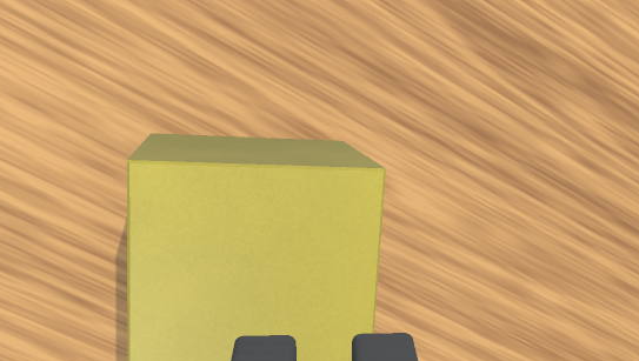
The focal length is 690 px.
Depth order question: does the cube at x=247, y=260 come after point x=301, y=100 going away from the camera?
Nope
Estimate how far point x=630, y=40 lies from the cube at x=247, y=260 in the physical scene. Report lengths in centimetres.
Around 13.3 centimetres.
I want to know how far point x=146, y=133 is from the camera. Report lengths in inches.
That's 7.3 inches.
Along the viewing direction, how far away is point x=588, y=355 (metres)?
It's roughly 0.217 metres from the lens.
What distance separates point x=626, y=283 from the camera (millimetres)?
About 215 millimetres.
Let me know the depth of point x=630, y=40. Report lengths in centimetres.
Its depth is about 20.1 centimetres.
